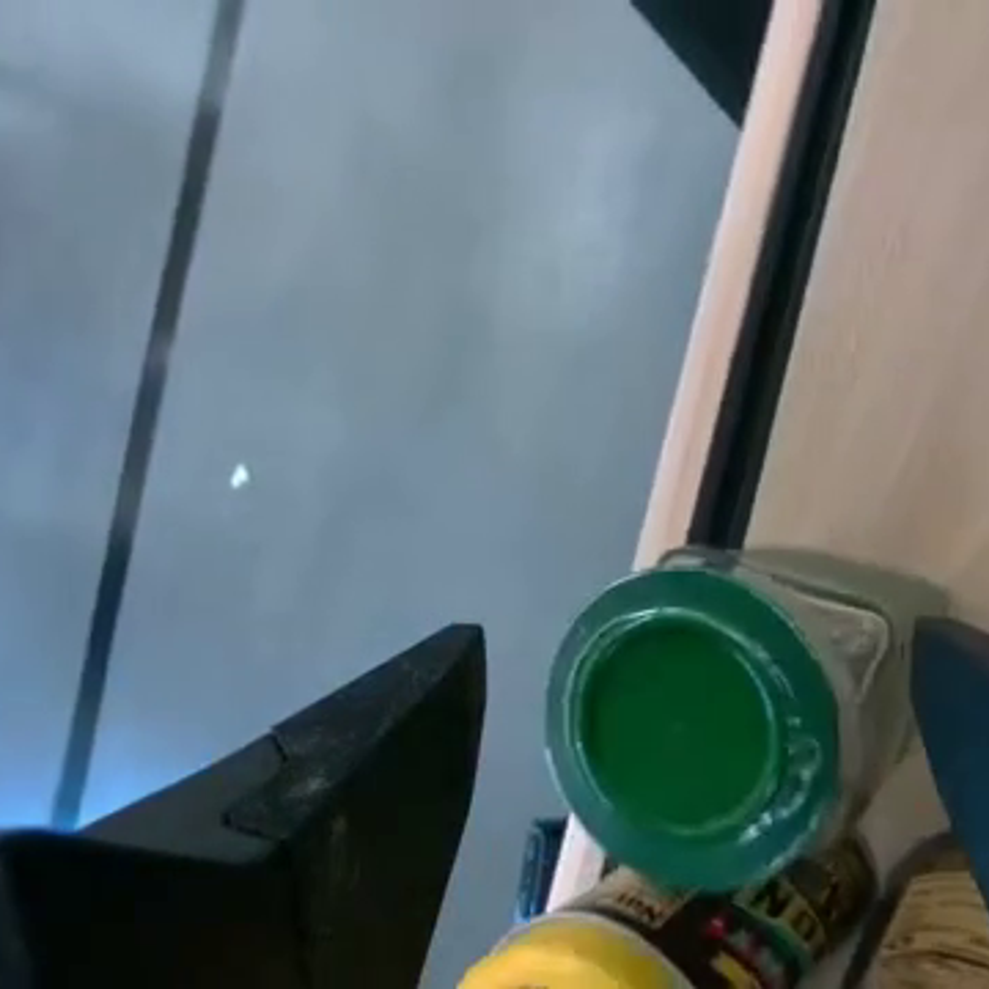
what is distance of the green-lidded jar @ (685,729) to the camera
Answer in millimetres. 121
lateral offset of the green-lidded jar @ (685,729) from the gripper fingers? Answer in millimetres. left 2
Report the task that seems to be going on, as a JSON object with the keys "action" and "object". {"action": "grasp", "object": "green-lidded jar"}
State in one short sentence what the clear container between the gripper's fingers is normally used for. It is used for storing things, such as food or spices.
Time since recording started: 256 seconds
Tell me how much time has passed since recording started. 256 seconds
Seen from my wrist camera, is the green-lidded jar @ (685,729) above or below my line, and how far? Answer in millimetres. down 15
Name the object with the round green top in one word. Jar
